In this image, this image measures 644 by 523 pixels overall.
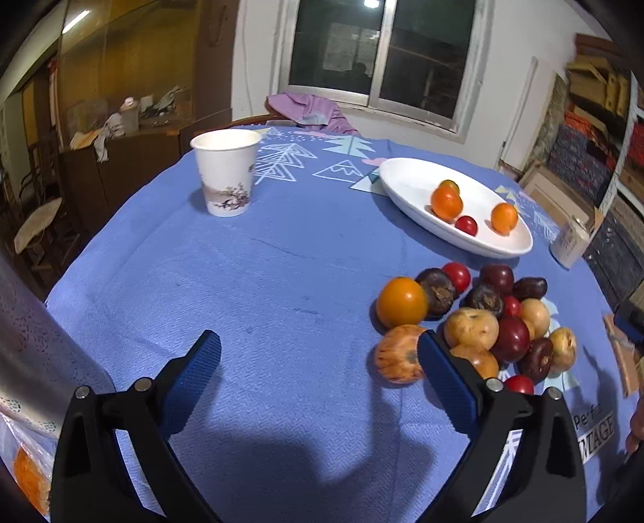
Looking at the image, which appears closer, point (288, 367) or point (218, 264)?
point (288, 367)

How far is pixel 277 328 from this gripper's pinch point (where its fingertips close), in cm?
4.7

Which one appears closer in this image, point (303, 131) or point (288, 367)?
point (288, 367)

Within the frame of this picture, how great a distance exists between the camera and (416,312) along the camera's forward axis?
158 mm

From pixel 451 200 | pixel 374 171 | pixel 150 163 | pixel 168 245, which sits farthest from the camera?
pixel 150 163

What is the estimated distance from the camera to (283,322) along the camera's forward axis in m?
0.172

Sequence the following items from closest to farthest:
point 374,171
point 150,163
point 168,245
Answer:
point 168,245 → point 374,171 → point 150,163

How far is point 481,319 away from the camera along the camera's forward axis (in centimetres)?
15.0

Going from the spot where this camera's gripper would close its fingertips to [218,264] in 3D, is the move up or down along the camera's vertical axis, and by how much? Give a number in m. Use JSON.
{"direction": "up", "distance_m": 0.036}

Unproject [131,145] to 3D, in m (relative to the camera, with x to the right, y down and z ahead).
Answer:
(-0.823, -0.528, 0.766)

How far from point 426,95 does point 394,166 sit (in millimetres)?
1271

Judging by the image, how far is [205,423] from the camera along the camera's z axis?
112 mm

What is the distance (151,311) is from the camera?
15.5cm

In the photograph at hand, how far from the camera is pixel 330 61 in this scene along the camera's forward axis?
1080mm

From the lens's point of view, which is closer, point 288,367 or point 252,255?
point 288,367

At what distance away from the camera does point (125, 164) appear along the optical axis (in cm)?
82.3

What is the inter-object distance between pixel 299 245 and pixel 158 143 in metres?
0.963

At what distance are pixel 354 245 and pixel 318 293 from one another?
0.243 feet

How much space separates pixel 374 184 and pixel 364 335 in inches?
10.04

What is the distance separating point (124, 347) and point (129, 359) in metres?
0.011

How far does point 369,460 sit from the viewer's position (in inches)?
4.24

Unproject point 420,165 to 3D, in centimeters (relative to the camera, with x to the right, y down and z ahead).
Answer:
(18.1, -17.7, 38.7)

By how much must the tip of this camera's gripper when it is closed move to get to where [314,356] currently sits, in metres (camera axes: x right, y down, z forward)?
(-0.002, 0.026, 0.025)

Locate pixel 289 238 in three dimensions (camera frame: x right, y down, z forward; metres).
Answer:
(-0.028, -0.026, 0.240)

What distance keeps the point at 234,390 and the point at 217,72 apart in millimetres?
1334

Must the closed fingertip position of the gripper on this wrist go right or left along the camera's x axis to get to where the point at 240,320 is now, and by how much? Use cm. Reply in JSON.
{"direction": "left", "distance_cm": 5.5}

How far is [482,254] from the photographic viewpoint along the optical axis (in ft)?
0.771
